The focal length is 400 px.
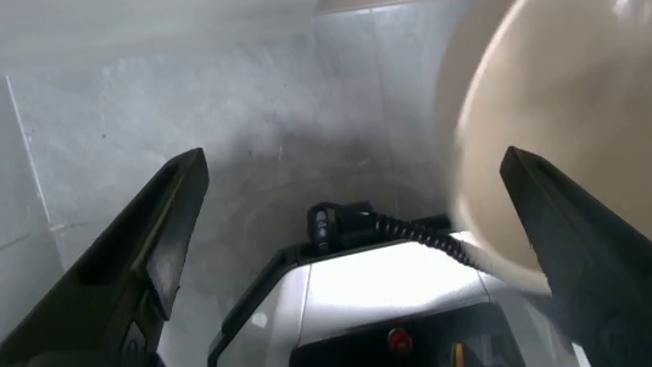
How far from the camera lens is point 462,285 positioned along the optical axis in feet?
1.551

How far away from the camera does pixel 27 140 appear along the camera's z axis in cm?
60.5

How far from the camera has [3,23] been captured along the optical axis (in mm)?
276

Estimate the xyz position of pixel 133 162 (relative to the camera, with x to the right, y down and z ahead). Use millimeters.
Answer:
(-308, -33, 635)

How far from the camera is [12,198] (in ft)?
1.858

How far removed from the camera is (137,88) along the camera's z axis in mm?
615

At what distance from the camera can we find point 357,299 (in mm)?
458

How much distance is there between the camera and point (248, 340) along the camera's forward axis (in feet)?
1.526

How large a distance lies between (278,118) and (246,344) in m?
0.349

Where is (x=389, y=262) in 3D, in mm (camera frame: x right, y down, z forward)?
(71, 89, 449)

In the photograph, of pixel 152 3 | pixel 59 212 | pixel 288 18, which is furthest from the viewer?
pixel 59 212

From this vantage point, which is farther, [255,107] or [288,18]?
[255,107]

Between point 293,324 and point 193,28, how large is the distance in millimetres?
333

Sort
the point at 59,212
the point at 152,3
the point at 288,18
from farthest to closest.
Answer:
the point at 59,212 > the point at 288,18 > the point at 152,3

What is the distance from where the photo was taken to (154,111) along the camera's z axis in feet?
2.051

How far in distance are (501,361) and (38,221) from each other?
2.289 ft

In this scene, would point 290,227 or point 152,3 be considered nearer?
point 152,3

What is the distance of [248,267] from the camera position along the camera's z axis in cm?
69.5

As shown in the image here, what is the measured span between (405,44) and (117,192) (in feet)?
1.732

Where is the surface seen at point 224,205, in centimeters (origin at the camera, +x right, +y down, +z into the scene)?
(-17.0, 3.7, 67.0)

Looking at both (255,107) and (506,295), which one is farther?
(255,107)

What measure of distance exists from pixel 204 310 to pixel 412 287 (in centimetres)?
40.5

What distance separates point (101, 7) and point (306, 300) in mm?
337
